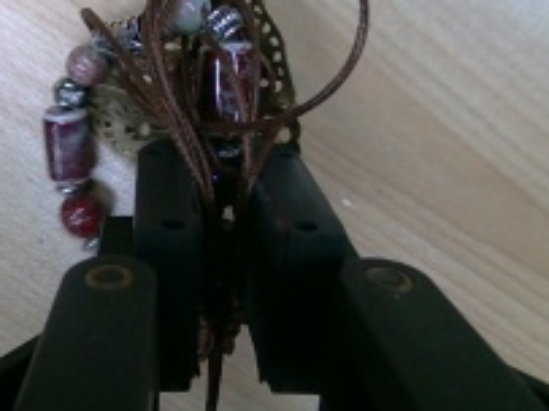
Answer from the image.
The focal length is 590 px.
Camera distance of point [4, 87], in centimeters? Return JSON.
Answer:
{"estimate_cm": 11.5}
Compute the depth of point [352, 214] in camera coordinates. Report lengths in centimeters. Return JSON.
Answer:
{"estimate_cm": 13.0}
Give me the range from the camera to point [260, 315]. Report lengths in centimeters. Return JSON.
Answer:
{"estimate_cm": 8.5}
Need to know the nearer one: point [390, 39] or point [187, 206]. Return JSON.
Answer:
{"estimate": "point [187, 206]"}
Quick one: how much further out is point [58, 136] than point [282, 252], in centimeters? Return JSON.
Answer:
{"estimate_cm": 3.2}
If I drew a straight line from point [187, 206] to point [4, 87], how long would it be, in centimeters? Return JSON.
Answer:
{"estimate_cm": 6.1}
